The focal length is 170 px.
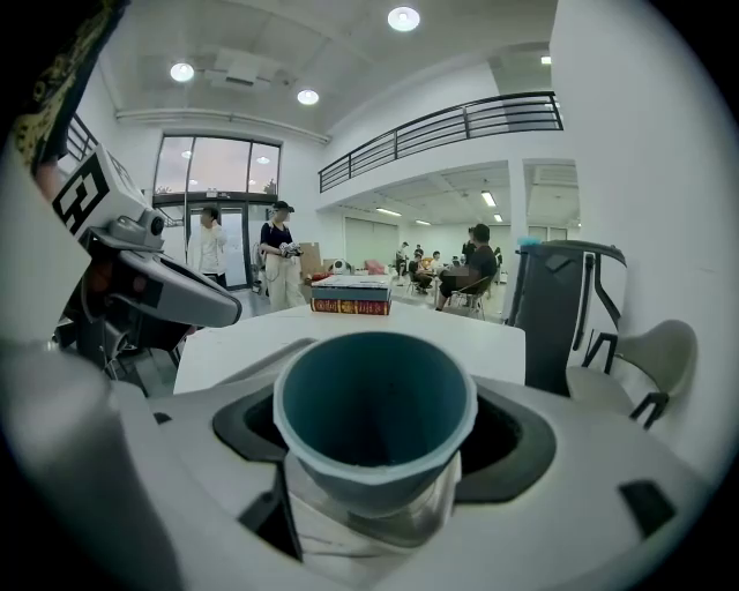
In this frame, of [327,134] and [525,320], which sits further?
[327,134]

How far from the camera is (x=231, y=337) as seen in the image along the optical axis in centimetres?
38.0

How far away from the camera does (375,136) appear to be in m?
3.360

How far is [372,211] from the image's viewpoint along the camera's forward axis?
584.8 centimetres

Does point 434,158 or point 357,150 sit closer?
point 434,158

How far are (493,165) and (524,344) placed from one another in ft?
9.929

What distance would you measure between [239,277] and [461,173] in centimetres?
598.3

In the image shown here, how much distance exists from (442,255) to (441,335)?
19.112 ft

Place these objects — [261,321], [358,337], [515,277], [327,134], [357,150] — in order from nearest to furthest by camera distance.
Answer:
[358,337], [261,321], [515,277], [357,150], [327,134]

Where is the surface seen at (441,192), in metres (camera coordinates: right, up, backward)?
(1.632, 2.415, -3.762)

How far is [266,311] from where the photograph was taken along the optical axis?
3.024 meters

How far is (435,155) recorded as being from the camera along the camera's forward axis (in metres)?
2.505

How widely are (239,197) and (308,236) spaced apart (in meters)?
2.341

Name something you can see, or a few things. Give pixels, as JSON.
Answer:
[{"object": "cup", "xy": [372, 427]}]

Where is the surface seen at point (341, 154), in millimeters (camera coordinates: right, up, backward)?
(-970, 3987, -4250)

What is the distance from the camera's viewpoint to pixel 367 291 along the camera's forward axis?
542 millimetres

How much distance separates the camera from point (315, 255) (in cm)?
539.1

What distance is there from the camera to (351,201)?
4737 millimetres
